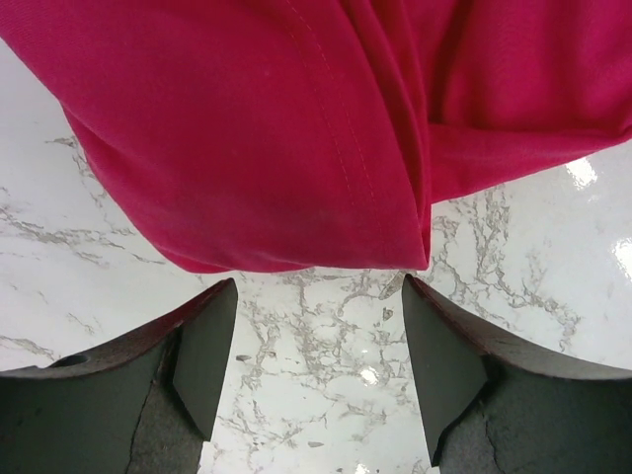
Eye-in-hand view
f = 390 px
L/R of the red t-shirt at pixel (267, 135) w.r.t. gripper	Left.
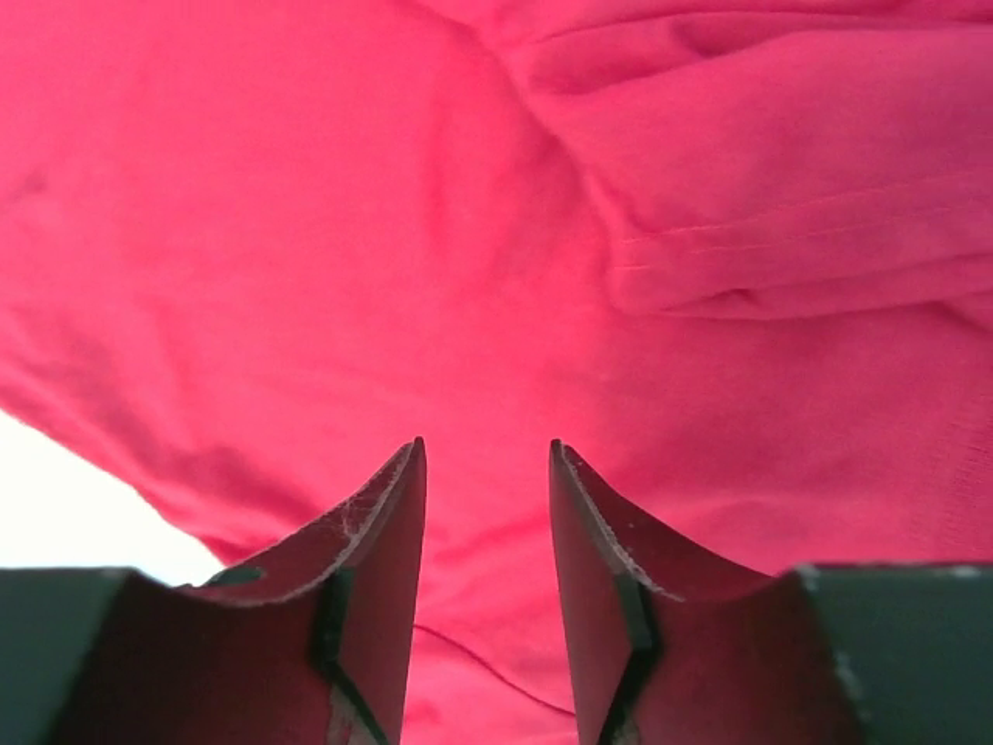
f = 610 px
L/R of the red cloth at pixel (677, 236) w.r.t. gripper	Right.
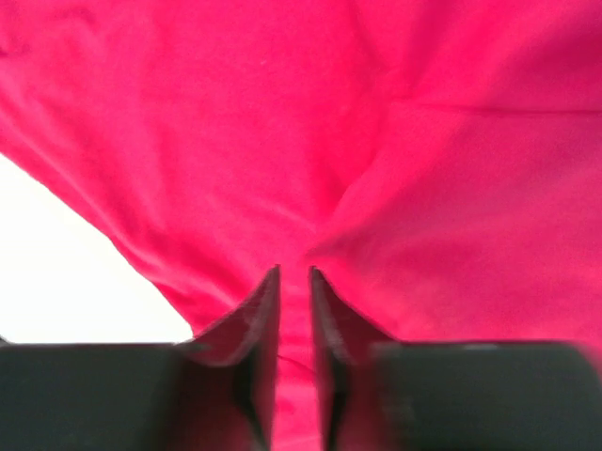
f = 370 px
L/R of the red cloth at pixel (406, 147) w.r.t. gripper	Right.
